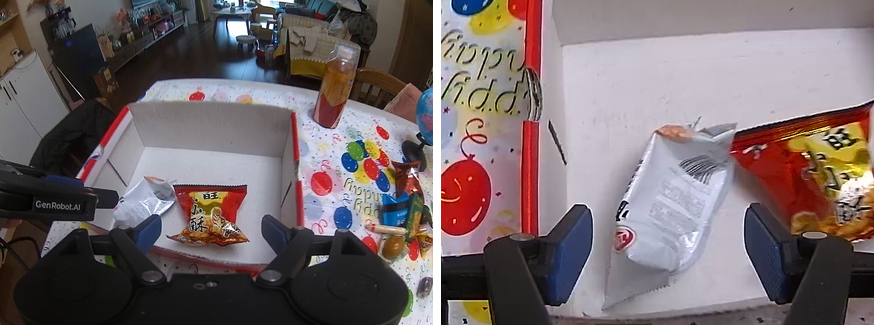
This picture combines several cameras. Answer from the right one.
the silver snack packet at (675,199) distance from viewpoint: 26.3 centimeters
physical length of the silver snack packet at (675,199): 10.8 centimeters
